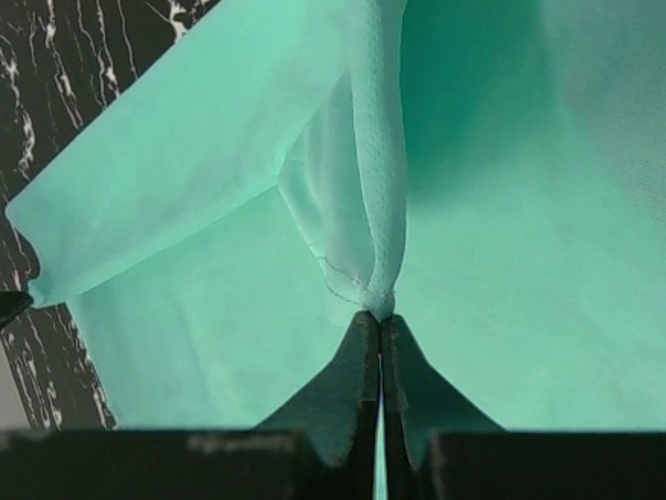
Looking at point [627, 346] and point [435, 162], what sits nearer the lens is point [627, 346].
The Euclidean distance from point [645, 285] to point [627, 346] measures 1.1 in.
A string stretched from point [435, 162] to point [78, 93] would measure 12.4 in.
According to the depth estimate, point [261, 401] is 16.1 in from the camera.
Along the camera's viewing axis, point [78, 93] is 18.1 in out.
